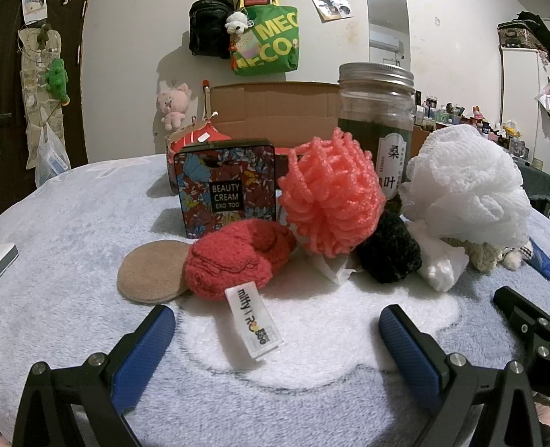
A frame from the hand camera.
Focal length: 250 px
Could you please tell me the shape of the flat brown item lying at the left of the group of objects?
It is round, like a flat disc.
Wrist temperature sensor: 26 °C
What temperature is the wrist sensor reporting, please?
26 °C
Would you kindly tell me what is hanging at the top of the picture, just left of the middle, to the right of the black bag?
A green bag with yellow lettering
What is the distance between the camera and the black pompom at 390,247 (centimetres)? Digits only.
11.7
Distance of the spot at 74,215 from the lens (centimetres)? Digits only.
21.8
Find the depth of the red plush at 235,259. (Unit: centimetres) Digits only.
10.6
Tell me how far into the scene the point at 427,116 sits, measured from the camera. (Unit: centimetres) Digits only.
109.8
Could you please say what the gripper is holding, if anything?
Nothing
